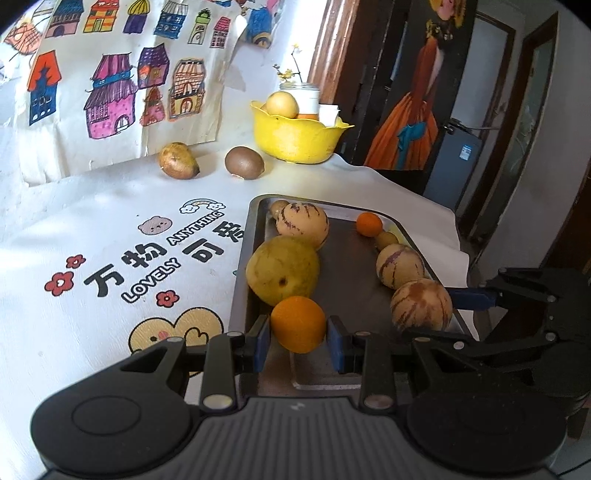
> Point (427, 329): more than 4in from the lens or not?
Yes
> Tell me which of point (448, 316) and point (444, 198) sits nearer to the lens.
The closer one is point (448, 316).
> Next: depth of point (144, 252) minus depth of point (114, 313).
2.4in, approximately.
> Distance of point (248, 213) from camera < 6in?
No
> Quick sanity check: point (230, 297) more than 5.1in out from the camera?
Yes
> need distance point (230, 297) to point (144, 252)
It's about 3.9in.
